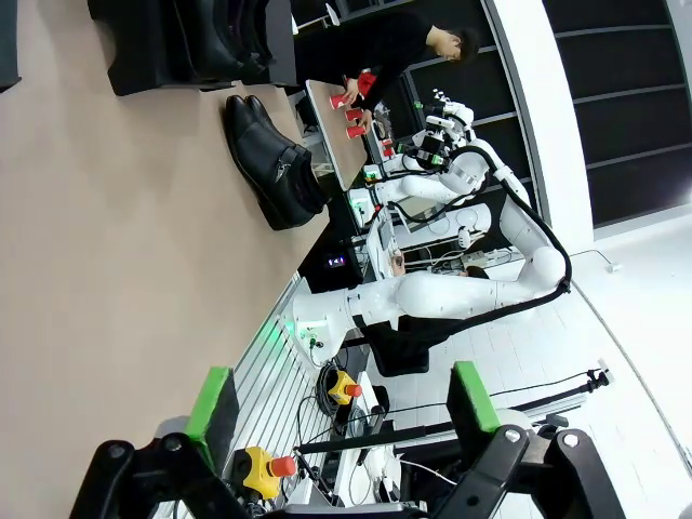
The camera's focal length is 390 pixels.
[INFO] point <55, 177> depth: 0.3 meters.
[INFO] point <505, 62> distance to camera: 4.0 meters.
[INFO] point <648, 255> distance from viewpoint: 3.7 meters.
[INFO] dist point <55, 177> to point <601, 335>: 3.9 meters.
[INFO] straight-line distance point <348, 395> to point <648, 255>: 4.4 meters.
[INFO] closer one (point <24, 333>, point <398, 185>): Point <24, 333>.
[INFO] point <348, 395> or point <601, 335> nearer camera: Point <348, 395>.
